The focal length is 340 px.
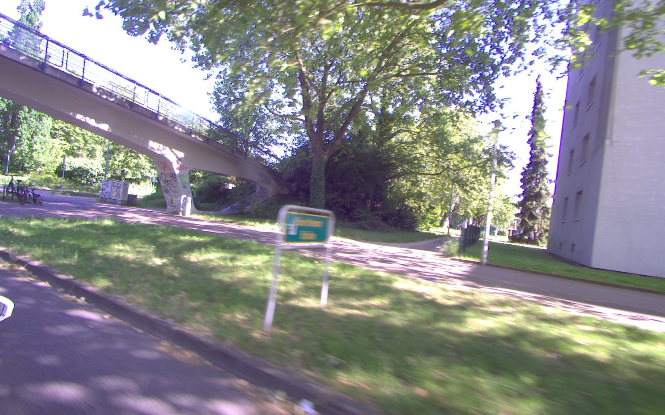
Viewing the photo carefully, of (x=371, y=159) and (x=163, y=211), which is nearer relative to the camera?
(x=163, y=211)

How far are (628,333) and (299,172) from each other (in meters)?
24.4

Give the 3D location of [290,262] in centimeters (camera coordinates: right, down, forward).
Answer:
(-95, 95, 738)

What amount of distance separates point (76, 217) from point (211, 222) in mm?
5233

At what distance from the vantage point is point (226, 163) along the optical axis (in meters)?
22.7

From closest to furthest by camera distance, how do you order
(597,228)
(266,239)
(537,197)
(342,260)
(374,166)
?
(342,260) < (266,239) < (597,228) < (374,166) < (537,197)

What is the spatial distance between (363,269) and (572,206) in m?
16.6

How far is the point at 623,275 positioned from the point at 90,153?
64.0 meters

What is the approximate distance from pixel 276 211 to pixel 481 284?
50.4 feet

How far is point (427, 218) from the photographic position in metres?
33.9

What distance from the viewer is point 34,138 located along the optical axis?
38.6m

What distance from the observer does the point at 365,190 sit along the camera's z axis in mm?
24393

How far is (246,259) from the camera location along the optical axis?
737 centimetres

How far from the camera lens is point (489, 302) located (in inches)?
238

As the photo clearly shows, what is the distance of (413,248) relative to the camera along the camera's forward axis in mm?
14121

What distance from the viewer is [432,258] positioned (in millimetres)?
11783

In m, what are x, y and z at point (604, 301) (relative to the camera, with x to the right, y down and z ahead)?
(5.96, 1.81, 7.54)

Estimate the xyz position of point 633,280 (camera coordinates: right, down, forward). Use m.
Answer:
(9.45, 1.93, 10.79)

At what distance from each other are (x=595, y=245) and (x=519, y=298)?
967 centimetres

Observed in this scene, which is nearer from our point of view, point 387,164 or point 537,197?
point 387,164

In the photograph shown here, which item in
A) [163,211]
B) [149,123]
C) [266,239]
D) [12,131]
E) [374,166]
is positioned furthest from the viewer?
[12,131]

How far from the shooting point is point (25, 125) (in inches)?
1511

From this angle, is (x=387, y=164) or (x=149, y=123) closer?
(x=149, y=123)
